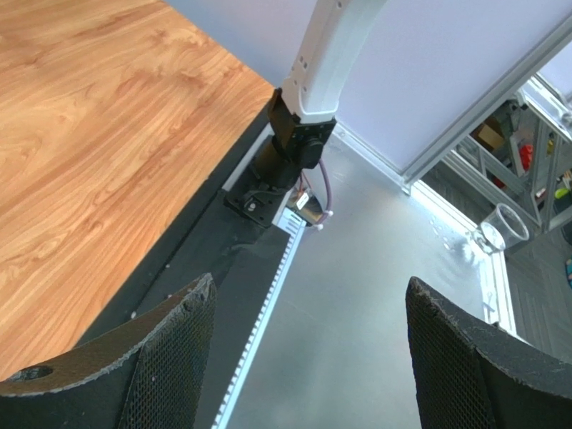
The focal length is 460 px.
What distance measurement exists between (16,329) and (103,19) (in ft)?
1.685

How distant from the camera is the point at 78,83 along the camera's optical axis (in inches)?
23.93

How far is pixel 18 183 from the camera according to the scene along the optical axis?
1.555 feet

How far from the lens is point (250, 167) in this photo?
67.8 cm

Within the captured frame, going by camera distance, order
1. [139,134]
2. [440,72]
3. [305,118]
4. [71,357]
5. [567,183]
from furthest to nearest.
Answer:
[567,183] > [440,72] > [139,134] > [305,118] > [71,357]

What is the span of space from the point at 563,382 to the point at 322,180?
72.8cm

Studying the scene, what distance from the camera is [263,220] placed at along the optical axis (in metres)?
0.628

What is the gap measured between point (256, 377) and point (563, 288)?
3.495 m

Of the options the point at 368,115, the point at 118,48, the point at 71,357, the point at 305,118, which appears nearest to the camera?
the point at 71,357

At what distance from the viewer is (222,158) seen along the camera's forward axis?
67.7 centimetres

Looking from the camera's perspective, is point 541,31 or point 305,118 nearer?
point 305,118

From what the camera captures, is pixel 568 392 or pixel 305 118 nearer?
pixel 568 392

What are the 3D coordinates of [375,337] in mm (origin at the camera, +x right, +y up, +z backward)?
(122, -166, -618)

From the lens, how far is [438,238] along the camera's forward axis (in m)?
0.890

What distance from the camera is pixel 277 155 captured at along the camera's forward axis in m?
0.640

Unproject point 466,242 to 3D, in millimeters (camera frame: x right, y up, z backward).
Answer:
(380, -59, -951)

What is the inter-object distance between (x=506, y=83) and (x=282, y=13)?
0.419 metres

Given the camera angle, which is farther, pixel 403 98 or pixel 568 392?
pixel 403 98

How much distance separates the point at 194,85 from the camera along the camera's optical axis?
2.458 ft

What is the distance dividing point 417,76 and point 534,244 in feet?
10.351

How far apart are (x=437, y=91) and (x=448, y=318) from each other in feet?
2.717

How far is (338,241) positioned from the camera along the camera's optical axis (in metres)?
0.706

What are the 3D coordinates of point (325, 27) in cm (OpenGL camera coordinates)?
(4.1, 19.3, -48.0)
